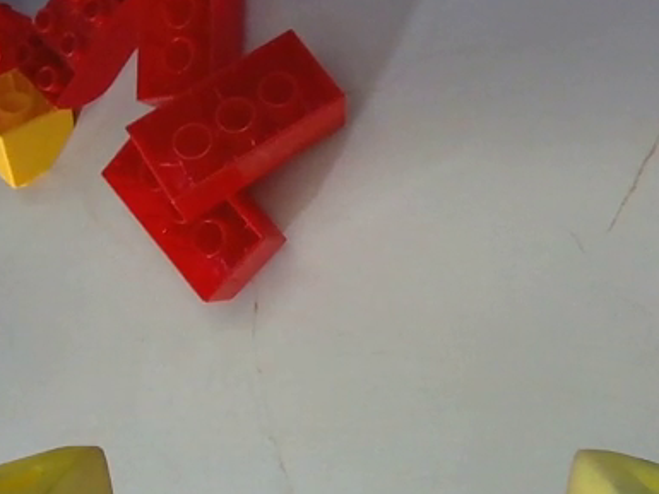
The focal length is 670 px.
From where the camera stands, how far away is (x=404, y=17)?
226 millimetres

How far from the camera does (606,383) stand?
0.661ft

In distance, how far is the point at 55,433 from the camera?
27.7 centimetres

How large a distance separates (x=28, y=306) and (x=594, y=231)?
224 mm

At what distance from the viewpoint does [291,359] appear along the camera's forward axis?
0.784ft

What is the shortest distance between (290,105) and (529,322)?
10.2 cm

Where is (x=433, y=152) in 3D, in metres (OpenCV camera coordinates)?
(0.034, -0.031, 0.222)

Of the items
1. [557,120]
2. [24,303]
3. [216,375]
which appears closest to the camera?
[557,120]

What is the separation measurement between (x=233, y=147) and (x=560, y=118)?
0.337 ft

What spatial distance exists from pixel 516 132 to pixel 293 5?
0.093 m

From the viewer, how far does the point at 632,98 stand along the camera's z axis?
20.0 cm

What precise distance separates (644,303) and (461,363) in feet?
0.190

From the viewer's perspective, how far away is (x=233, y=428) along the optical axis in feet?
0.809

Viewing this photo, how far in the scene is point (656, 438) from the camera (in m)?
0.196

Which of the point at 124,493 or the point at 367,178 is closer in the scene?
the point at 367,178

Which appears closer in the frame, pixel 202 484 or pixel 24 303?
pixel 202 484

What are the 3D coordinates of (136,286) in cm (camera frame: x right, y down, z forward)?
(-7.6, 1.5, 26.3)

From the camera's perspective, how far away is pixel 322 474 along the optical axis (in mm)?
234

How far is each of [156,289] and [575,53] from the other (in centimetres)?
17.1

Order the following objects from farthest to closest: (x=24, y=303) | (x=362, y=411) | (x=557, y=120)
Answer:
(x=24, y=303) > (x=362, y=411) > (x=557, y=120)

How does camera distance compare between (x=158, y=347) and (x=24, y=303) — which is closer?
(x=158, y=347)

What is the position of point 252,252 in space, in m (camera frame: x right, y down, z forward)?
(-0.025, 0.002, 0.222)

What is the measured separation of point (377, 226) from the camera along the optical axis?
228 millimetres
